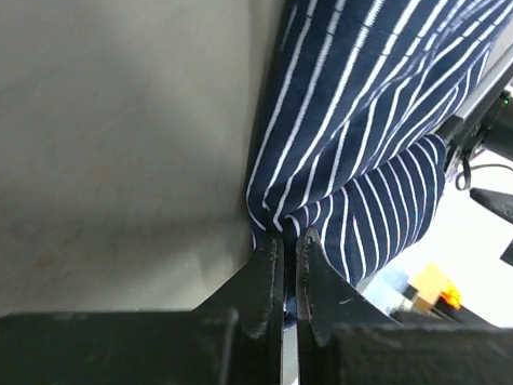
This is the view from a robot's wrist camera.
Q: What lateral correction lines the TCP up with the striped cloth at pixel (x=404, y=4) in cm?
A: 2.5 centimetres right or so.
Q: Question for the scene: gripper goes 2 centimetres ahead in its facing direction — is the striped cloth at pixel (x=404, y=4) still beyond it?
A: no
